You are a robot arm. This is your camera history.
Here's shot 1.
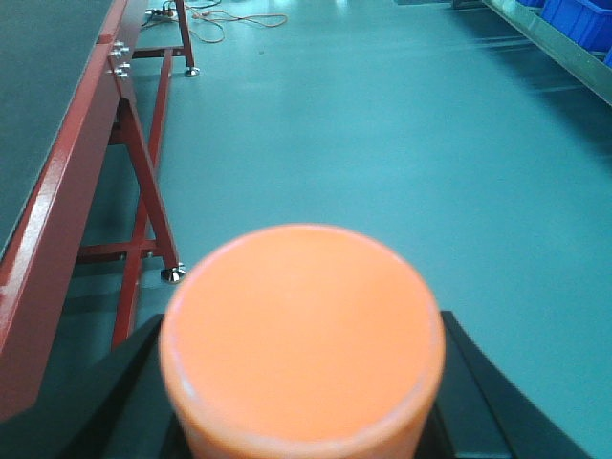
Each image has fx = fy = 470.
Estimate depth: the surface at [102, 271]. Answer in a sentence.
The surface at [102, 271] lies at roughly 152.2cm from the camera.
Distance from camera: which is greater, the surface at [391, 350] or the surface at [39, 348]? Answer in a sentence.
Given the surface at [391, 350] and the surface at [39, 348], the farther one from the lens is the surface at [39, 348].
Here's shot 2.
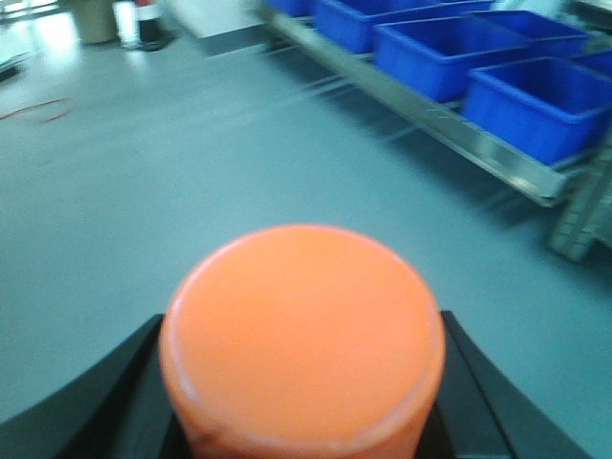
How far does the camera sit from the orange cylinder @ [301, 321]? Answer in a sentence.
Along the camera's viewing axis, the orange cylinder @ [301, 321] is 8.5cm out.
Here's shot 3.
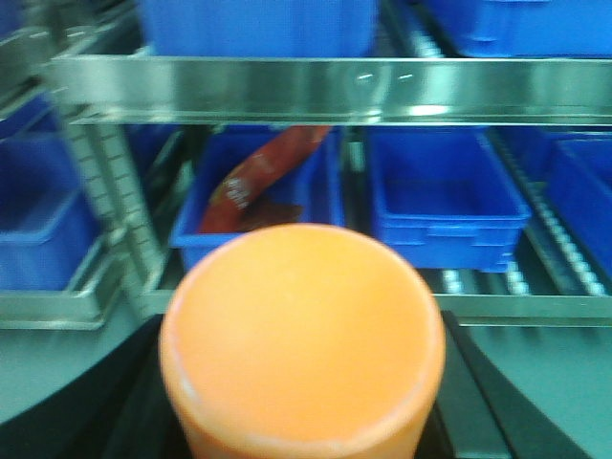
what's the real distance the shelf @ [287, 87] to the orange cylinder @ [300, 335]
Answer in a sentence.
The 3D distance between the shelf @ [287, 87] and the orange cylinder @ [300, 335] comes to 62.2cm.
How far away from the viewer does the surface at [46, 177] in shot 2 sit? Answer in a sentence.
From the lens, the surface at [46, 177] in shot 2 is about 181.6cm away.
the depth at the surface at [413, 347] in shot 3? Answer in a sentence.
The surface at [413, 347] in shot 3 lies at roughly 7.7cm from the camera.
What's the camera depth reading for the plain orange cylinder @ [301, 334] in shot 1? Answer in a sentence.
The distance between the lens and the plain orange cylinder @ [301, 334] in shot 1 is 8.2cm.
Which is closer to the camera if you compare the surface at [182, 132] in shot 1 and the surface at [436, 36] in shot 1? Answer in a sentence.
When the surface at [182, 132] in shot 1 and the surface at [436, 36] in shot 1 are compared by distance to the camera, the closer is the surface at [182, 132] in shot 1.
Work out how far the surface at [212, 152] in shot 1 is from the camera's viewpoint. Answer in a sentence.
The distance between the lens and the surface at [212, 152] in shot 1 is 197.3cm.
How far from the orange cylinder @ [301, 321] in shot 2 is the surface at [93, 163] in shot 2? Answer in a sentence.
The distance of the surface at [93, 163] in shot 2 from the orange cylinder @ [301, 321] in shot 2 is about 198.2cm.
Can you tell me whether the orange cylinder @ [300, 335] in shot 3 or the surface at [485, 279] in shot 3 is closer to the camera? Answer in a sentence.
Of the orange cylinder @ [300, 335] in shot 3 and the surface at [485, 279] in shot 3, nearest the camera position is the orange cylinder @ [300, 335] in shot 3.
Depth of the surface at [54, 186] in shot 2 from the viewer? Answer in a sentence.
The surface at [54, 186] in shot 2 appears at a camera distance of 176.9cm.
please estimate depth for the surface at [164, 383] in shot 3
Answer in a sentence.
Along the camera's viewing axis, the surface at [164, 383] in shot 3 is 8.5cm out.
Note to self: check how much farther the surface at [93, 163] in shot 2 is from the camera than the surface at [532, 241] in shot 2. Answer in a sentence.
The depth of the surface at [93, 163] in shot 2 minus the depth of the surface at [532, 241] in shot 2 comes out to 26.5cm.
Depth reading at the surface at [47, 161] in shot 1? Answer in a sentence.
The surface at [47, 161] in shot 1 sits 66.1cm from the camera.
